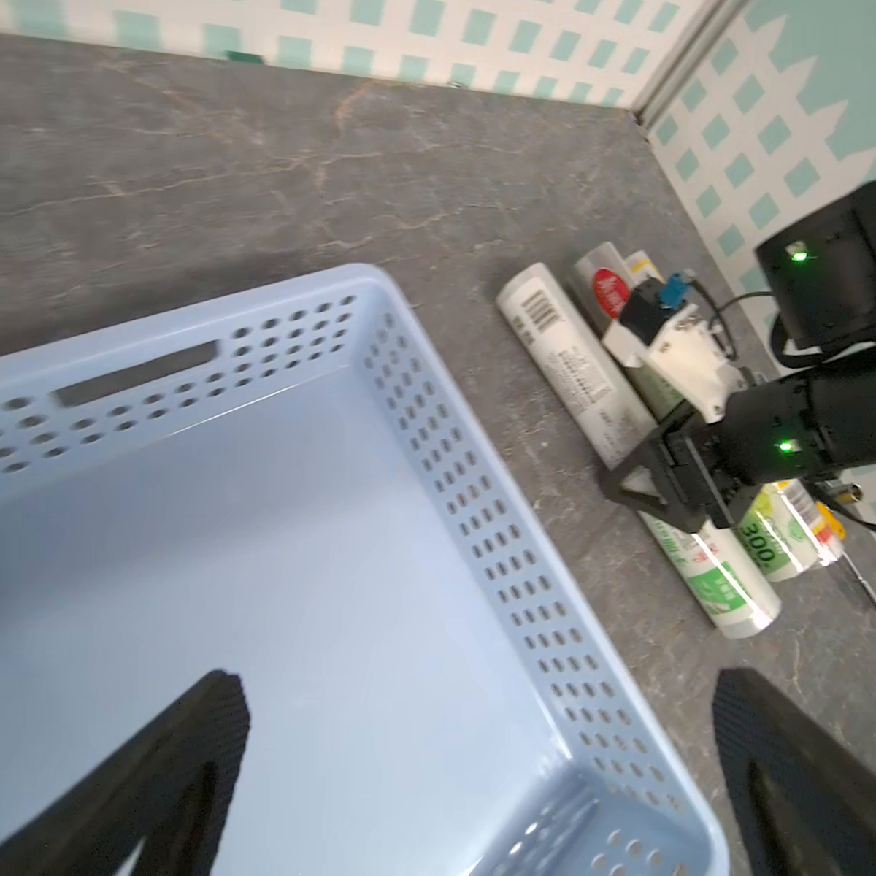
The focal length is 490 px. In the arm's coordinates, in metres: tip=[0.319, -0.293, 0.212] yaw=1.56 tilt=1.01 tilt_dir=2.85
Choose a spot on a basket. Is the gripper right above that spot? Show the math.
Basket: at (214, 485)
Going straight down, the gripper lands at: (321, 700)
Error right in the picture ≈ -0.071 m
Error up in the picture ≈ 0.098 m
Picture right, in the arm's axes = (cos(yaw), sin(yaw)) = (cos(1.56), sin(1.56)) = (0.011, 1.000)
Picture up, in the arm's axes = (-sin(yaw), cos(yaw)) = (-1.000, 0.011)
Move = error right * picture right + error up * picture up = -0.071 * (0.011, 1.000) + 0.098 * (-1.000, 0.011) = (-0.099, -0.070) m
Goal = tip + move = (0.319, -0.293) + (-0.099, -0.070) = (0.220, -0.363) m
Distance to move = sqrt((-0.099)^2 + (-0.070)^2) = 0.121 m
Lined up (within 0.02 m)? 0.121 >= 0.02, so no
